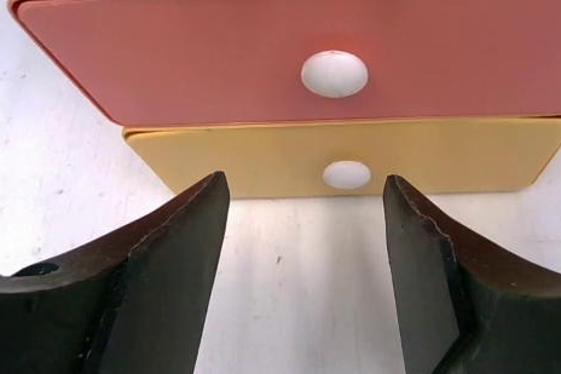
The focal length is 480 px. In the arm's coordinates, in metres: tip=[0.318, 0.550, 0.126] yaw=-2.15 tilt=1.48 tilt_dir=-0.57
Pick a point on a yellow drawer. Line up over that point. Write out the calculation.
Yellow drawer: pixel (449, 156)
Spot straight below the gripper: (323, 279)
Error right in the image ~ 0.056 m
Error up in the image ~ 0.037 m
Image right, in the arm's axes = (cos(yaw), sin(yaw)) = (cos(-2.15), sin(-2.15)) = (-0.547, -0.837)
Image up, in the arm's axes = (-sin(yaw), cos(yaw)) = (0.837, -0.547)
Move = error right * image right + error up * image up = 0.056 * (-0.547, -0.837) + 0.037 * (0.837, -0.547) = (0.000, -0.067) m
Target = tip + move = (0.318, 0.550) + (0.000, -0.067) = (0.318, 0.483) m
Distance to move = sqrt(0.000**2 + (-0.067)**2) = 0.067 m
Lined up before moving (within 0.02 m)? 0.067 >= 0.02, so no
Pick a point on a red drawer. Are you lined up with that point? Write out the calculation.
Red drawer: pixel (510, 41)
Spot straight below the gripper: (323, 279)
Error right in the image ~ 0.062 m
Error up in the image ~ 0.032 m
Image right, in the arm's axes = (cos(yaw), sin(yaw)) = (cos(-2.15), sin(-2.15)) = (-0.547, -0.837)
Image up, in the arm's axes = (-sin(yaw), cos(yaw)) = (0.837, -0.547)
Move = error right * image right + error up * image up = 0.062 * (-0.547, -0.837) + 0.032 * (0.837, -0.547) = (-0.007, -0.069) m
Target = tip + move = (0.318, 0.550) + (-0.007, -0.069) = (0.311, 0.481) m
Distance to move = sqrt((-0.007)**2 + (-0.069)**2) = 0.069 m
Lined up (within 0.02 m)? 0.069 >= 0.02, so no
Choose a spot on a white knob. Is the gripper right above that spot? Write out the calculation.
White knob: pixel (333, 73)
Spot straight below the gripper: (323, 279)
Error right in the image ~ 0.010 m
Error up in the image ~ 0.029 m
Image right, in the arm's axes = (cos(yaw), sin(yaw)) = (cos(-2.15), sin(-2.15)) = (-0.547, -0.837)
Image up, in the arm's axes = (-sin(yaw), cos(yaw)) = (0.837, -0.547)
Move = error right * image right + error up * image up = 0.010 * (-0.547, -0.837) + 0.029 * (0.837, -0.547) = (0.019, -0.024) m
Target = tip + move = (0.318, 0.550) + (0.019, -0.024) = (0.337, 0.526) m
Distance to move = sqrt(0.019**2 + (-0.024)**2) = 0.031 m
Lined up (within 0.02 m)? 0.031 >= 0.02, so no
